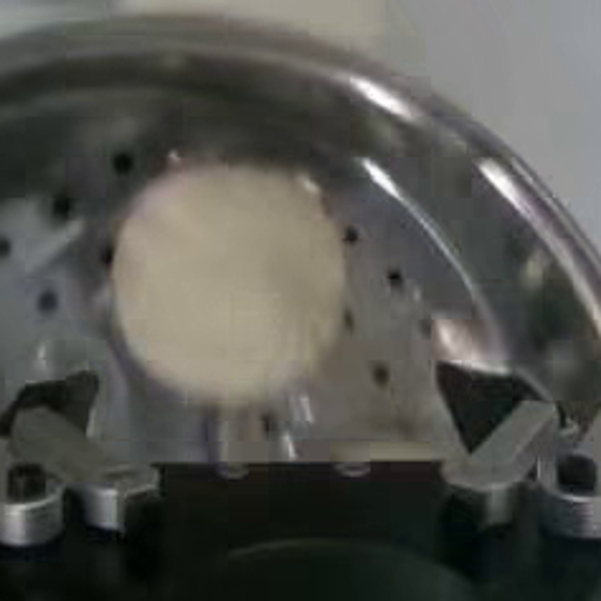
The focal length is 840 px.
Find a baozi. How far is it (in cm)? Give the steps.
Position in the image: (224, 282)
Opposite edges: (112, 285), (346, 285)
Apparent size = 346 − 112 = 234 px
Real size ≈ 7.5 cm
Depth = focal length × real size / apparent size = 840 × 7.5 / 234 = 26.9 cm
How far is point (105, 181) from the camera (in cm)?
28.6
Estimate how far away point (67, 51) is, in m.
0.220
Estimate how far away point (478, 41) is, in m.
0.483
